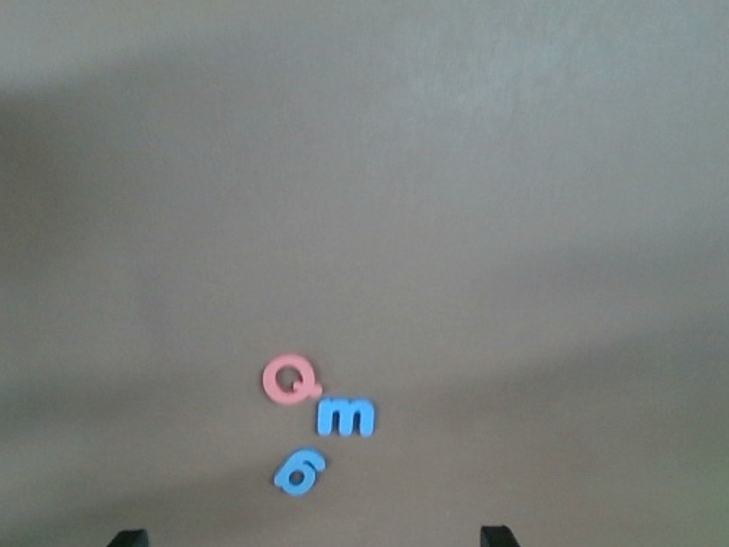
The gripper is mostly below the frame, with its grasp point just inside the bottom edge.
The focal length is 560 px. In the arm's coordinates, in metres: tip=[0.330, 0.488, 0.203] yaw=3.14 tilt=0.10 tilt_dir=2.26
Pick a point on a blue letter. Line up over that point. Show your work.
Blue letter: at (341, 408)
Spot straight below the gripper: (312, 365)
Error right in the picture: about 0.019 m
Error up in the picture: about -0.029 m
Picture right, in the arm's axes = (cos(yaw), sin(yaw)) = (cos(3.14), sin(3.14)) = (-1.000, 0.002)
Picture up, in the arm's axes = (-sin(yaw), cos(yaw)) = (-0.002, -1.000)
Move = error right * picture right + error up * picture up = 0.019 * (-1.000, 0.002) + (-0.029) * (-0.002, -1.000) = (-0.019, 0.029) m
New position = tip + move = (0.330, 0.488) + (-0.019, 0.029) = (0.311, 0.517) m
Distance to move = sqrt((-0.019)^2 + 0.029^2) = 0.035 m
Lined up before the move (within 0.02 m)? 0.035 >= 0.02, so no
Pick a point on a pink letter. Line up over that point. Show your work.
Pink letter: at (307, 388)
Spot straight below the gripper: (312, 365)
Error right in the picture: about -0.004 m
Error up in the picture: about -0.015 m
Picture right, in the arm's axes = (cos(yaw), sin(yaw)) = (cos(3.14), sin(3.14)) = (-1.000, 0.002)
Picture up, in the arm's axes = (-sin(yaw), cos(yaw)) = (-0.002, -1.000)
Move = error right * picture right + error up * picture up = -0.004 * (-1.000, 0.002) + (-0.015) * (-0.002, -1.000) = (0.004, 0.015) m
New position = tip + move = (0.330, 0.488) + (0.004, 0.015) = (0.334, 0.503) m
Distance to move = sqrt(0.004^2 + 0.015^2) = 0.016 m
Lined up before the move (within 0.02 m)? 0.016 < 0.02, so yes
